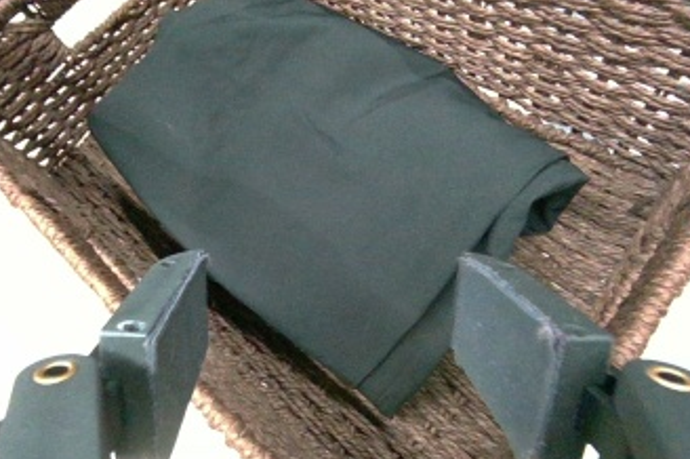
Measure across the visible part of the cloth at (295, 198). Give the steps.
True size ≈ 19.2 cm
Edges: (225, 286), (413, 53)
Apparent size = √((413 - 225)² + (286 - 53)²) = 299 px
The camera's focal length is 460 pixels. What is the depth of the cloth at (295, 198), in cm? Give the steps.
Distance = focal length · true size / apparent size = 460 · 19.2 / 299 = 29.5 cm
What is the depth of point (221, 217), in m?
0.271
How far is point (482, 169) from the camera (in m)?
0.223
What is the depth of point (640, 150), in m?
0.260
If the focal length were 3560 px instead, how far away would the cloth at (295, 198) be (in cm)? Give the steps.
Distance = focal length · true size / apparent size = 3560 · 19.2 / 299 = 228.6 cm
